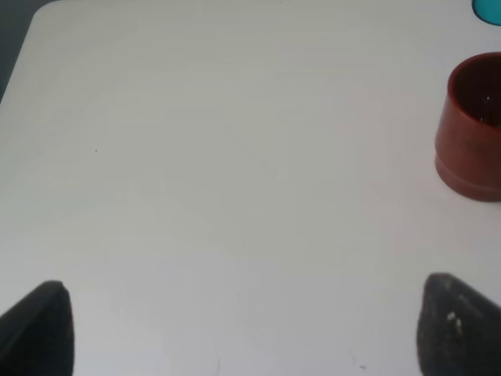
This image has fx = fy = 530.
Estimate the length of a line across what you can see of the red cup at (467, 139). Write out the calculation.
Physical size ≈ 10.7 cm
Opposite edges: (467, 59), (467, 197)
Apparent size = 197 − 59 = 138 px
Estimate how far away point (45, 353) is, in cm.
9.6
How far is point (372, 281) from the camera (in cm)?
39.1
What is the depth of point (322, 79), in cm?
53.6
